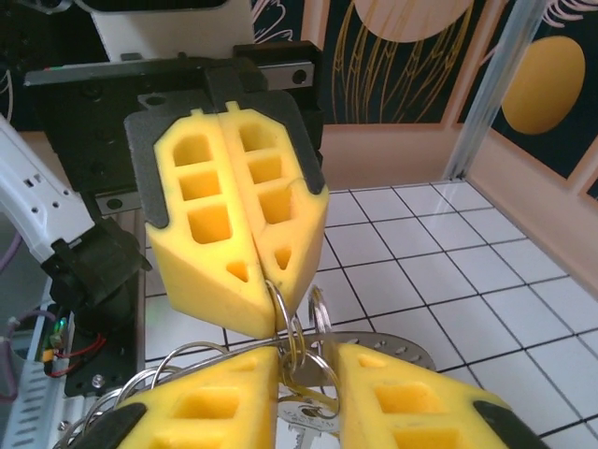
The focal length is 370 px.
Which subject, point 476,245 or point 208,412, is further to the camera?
point 476,245

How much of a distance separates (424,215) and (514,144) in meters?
0.26

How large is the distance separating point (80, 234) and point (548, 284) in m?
0.70

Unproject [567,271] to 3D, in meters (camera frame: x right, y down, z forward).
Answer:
(0.482, 0.078, 0.655)

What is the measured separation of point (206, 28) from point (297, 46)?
3.5 centimetres

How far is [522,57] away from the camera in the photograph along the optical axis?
0.74m

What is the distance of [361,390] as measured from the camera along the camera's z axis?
67mm

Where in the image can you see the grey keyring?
(397, 345)

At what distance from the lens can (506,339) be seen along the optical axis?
20.71 inches

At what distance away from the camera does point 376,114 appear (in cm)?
76.7

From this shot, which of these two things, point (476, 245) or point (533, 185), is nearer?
point (476, 245)

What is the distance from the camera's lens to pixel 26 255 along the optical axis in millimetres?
543

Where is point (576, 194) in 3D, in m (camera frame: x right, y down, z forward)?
(0.509, -0.063, 0.670)

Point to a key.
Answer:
[317, 429]

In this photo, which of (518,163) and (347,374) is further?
(518,163)

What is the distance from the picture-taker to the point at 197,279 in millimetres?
93

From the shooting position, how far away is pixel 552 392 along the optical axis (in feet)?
1.54

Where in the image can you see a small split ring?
[318,369]

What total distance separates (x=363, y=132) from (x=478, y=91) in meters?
0.27

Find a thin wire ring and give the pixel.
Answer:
(281, 307)

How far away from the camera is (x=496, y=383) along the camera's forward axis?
0.47 metres
